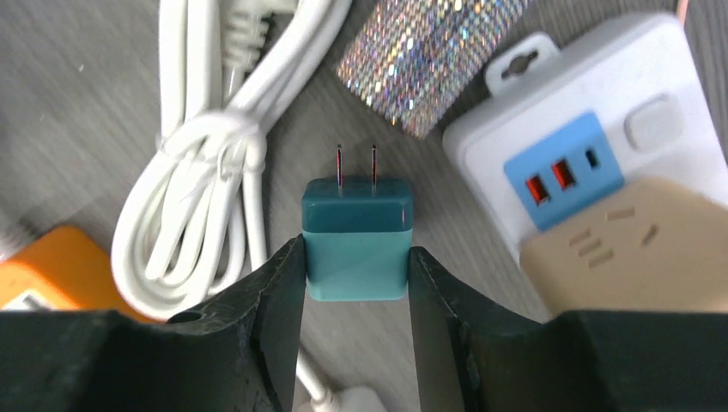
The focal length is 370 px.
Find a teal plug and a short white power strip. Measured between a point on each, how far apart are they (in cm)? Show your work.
Teal plug: pixel (357, 214), depth ≈ 13.4 cm
Short white power strip: pixel (595, 122), depth ≈ 12.1 cm
Offset across the image ≈ 8.4 cm
Depth offset = 13.4 − 12.1 = 1.3 cm
Total distance = √(offset across the image² + depth offset²) = √(8.4² + 1.3²) = 8.5 cm
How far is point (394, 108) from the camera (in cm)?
11.7
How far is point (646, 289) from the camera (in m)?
0.095
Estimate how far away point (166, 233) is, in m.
0.140
